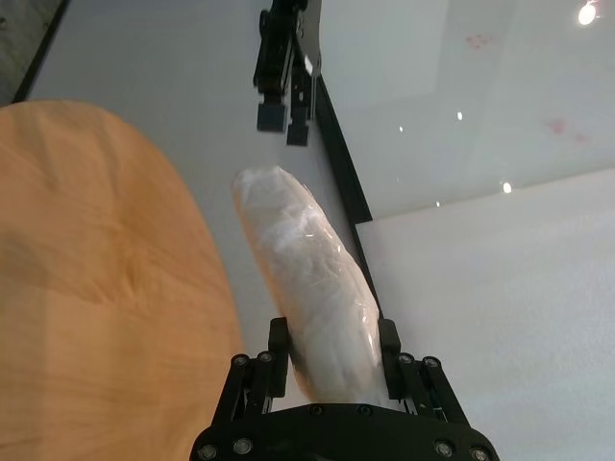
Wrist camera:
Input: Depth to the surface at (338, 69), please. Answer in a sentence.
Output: I'd estimate 117.3 centimetres.
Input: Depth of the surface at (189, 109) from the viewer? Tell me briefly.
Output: 114.9 centimetres from the camera.
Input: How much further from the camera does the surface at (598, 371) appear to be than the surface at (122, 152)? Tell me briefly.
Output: By about 24.1 centimetres.
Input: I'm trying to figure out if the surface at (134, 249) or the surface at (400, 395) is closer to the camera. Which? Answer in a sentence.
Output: It's the surface at (400, 395).
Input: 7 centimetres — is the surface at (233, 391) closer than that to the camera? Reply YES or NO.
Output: NO
